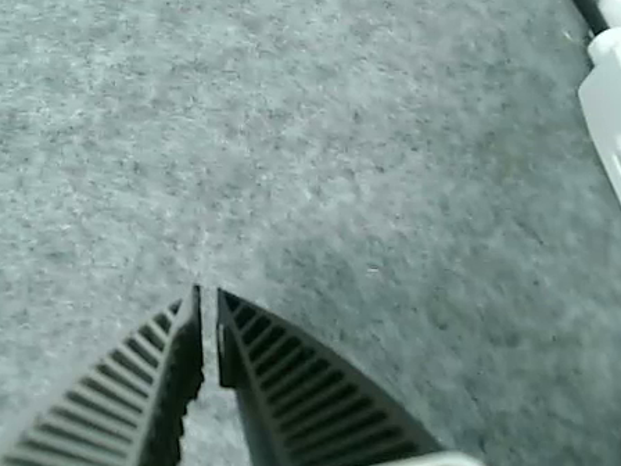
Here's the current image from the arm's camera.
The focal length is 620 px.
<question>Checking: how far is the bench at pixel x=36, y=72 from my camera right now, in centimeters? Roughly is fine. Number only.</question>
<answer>19</answer>
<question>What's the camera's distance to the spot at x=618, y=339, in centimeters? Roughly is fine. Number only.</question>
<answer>18</answer>
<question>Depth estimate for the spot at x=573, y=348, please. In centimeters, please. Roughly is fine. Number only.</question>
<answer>18</answer>
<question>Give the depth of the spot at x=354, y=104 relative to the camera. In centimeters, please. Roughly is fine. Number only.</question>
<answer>19</answer>
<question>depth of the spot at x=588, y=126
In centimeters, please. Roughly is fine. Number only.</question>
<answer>19</answer>
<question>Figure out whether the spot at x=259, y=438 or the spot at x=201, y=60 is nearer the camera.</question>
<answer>spot at x=259, y=438</answer>
